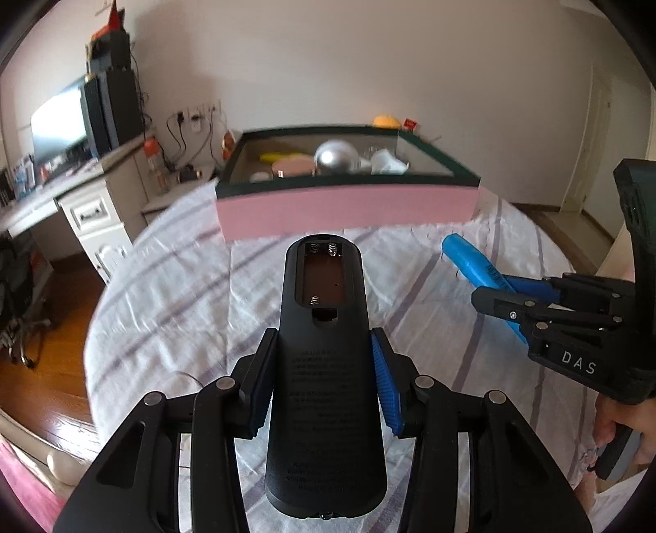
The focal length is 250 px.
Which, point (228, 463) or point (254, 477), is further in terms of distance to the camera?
point (254, 477)

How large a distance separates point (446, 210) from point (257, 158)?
303 millimetres

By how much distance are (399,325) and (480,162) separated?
74.35 inches

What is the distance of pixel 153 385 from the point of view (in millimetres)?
122

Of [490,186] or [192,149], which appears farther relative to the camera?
[490,186]

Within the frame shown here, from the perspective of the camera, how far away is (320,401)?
0.09 metres

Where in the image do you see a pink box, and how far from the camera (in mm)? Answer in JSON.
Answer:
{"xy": [349, 209], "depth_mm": 232}

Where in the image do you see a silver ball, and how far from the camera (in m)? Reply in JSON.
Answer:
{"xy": [336, 158], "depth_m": 0.243}

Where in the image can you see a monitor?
[58,127]

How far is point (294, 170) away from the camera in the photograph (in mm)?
226

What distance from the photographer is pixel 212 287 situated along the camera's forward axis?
186 mm

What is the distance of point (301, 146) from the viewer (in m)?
0.39

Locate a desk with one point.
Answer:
[62,185]

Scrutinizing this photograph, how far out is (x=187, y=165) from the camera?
1080 millimetres

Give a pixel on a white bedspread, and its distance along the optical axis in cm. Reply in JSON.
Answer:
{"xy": [164, 295], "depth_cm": 17.6}

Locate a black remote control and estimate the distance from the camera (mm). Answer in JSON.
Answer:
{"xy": [324, 369], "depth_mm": 94}

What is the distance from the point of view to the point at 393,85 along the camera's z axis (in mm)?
1051

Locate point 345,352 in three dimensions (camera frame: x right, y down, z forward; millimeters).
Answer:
(10, 34, 99)

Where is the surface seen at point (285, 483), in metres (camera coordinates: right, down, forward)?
(-0.012, 0.071, 0.061)

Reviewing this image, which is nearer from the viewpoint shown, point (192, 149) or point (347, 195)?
point (347, 195)

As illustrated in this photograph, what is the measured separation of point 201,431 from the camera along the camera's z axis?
51mm

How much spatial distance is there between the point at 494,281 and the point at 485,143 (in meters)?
1.83

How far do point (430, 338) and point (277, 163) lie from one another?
8.15 inches
